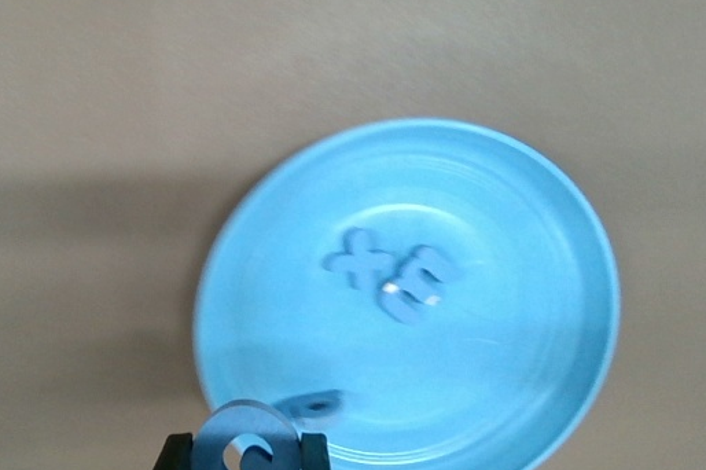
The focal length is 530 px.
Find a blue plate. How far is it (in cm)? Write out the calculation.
Pixel: (410, 287)
Endpoints: (245, 200), (587, 409)
Size in pixels = √((587 − 245)² + (409 − 200)²) = 401 px
Real size ≈ 19.5 cm
Depth = focal length × real size / size in pixels = 530 × 19.5 / 401 = 25.8 cm
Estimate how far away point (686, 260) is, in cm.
26.8
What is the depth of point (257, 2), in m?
0.232
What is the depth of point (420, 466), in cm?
28.2
